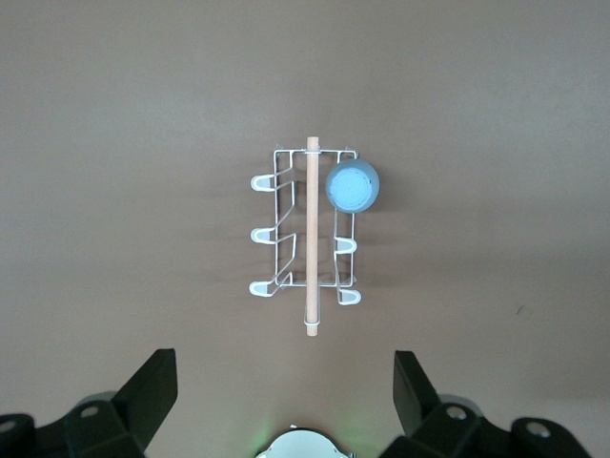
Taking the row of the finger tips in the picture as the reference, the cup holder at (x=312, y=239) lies above it.
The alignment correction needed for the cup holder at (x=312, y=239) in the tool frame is 0.015 metres to the right and 0.028 metres up.
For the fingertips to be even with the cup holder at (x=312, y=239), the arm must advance 0.298 metres.
